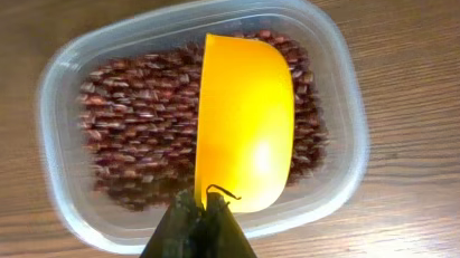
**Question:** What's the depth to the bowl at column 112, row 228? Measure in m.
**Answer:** about 0.187 m

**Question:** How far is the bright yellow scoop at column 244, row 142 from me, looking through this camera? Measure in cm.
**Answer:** about 10.5 cm

